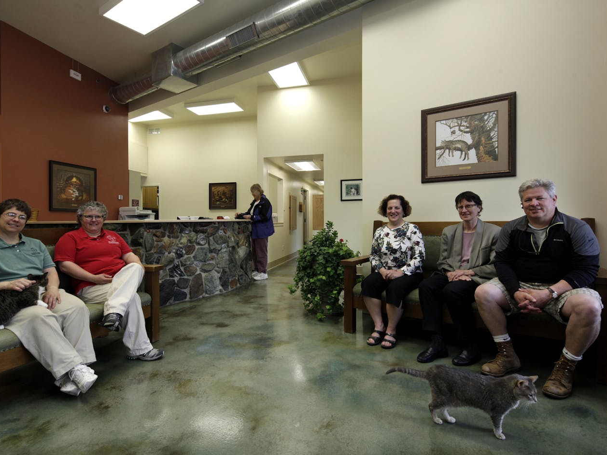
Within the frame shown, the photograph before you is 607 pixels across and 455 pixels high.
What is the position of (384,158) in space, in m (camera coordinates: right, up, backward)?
(0.84, 0.73, -3.43)

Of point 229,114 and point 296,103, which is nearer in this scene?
point 296,103

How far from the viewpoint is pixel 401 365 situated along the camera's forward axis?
2.24 metres

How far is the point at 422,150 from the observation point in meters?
3.21

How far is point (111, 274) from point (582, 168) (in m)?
3.69

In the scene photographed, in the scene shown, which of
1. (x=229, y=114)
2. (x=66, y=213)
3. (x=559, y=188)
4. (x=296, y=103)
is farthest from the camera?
(x=229, y=114)

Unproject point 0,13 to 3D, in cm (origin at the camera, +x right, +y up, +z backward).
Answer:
(-377, 266, -392)

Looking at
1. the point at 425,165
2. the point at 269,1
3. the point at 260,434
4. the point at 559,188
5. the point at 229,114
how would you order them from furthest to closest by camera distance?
the point at 229,114
the point at 269,1
the point at 425,165
the point at 559,188
the point at 260,434

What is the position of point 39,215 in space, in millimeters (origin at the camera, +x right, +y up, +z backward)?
(-3780, 165, -4525)

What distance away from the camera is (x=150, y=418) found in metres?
1.62

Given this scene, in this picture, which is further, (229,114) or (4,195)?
(229,114)

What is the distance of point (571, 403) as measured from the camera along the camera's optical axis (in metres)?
1.79

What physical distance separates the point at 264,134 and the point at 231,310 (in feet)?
13.2

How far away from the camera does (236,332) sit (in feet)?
9.46

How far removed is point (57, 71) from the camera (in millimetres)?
4801

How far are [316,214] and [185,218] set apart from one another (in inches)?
344

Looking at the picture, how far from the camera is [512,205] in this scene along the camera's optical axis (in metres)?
2.85

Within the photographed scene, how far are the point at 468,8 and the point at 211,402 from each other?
3.80 metres

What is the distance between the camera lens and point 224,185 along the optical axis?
8250 mm

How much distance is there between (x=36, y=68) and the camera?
449 cm

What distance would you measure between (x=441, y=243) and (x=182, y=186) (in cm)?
735

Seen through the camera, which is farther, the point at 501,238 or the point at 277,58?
the point at 277,58

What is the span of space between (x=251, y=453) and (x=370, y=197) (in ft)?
8.68
